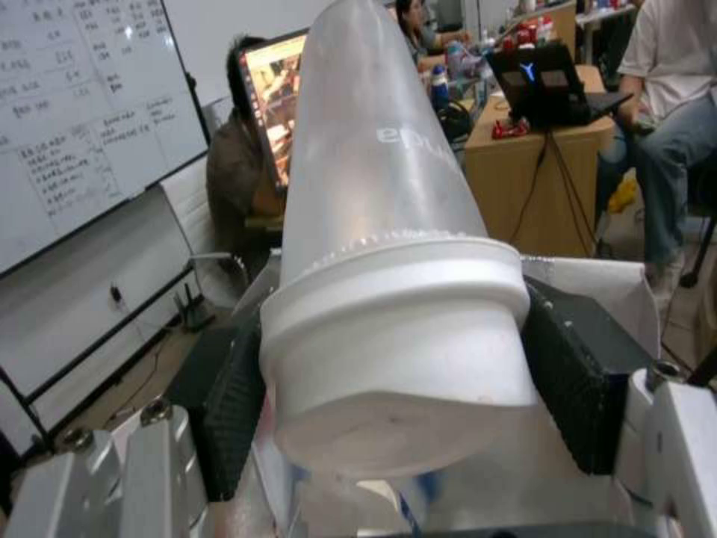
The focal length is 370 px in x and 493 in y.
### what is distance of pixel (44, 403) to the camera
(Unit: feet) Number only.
6.6

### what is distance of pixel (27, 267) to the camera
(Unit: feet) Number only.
6.2

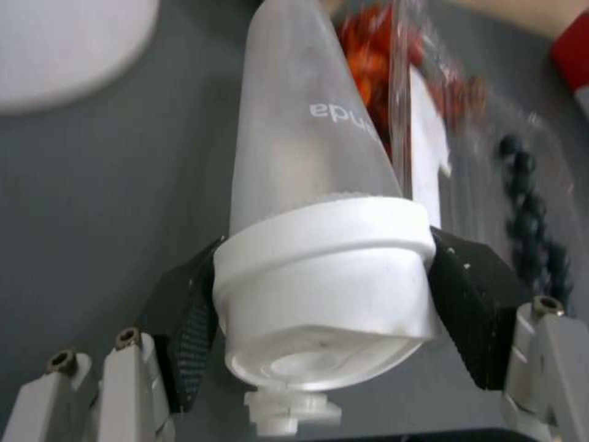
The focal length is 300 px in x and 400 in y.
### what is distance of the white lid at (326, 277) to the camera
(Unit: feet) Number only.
0.3

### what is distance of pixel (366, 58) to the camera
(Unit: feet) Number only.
0.9

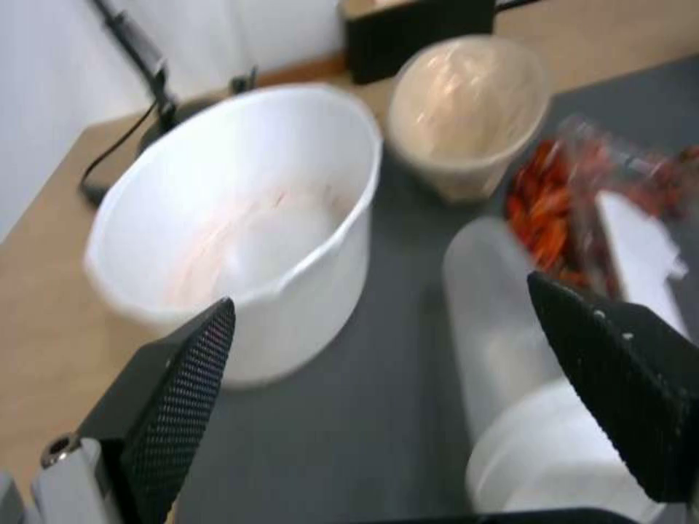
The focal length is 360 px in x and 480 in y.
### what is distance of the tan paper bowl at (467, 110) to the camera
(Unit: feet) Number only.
1.3

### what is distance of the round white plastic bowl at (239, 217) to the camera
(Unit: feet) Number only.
1.3

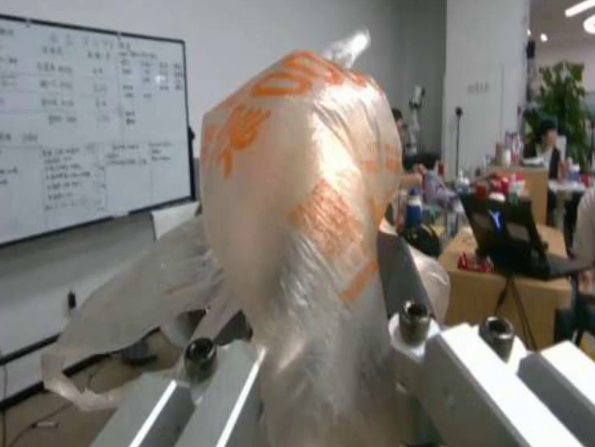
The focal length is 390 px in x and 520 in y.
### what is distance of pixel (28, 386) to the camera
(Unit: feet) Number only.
7.5

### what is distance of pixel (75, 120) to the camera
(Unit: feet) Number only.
7.2

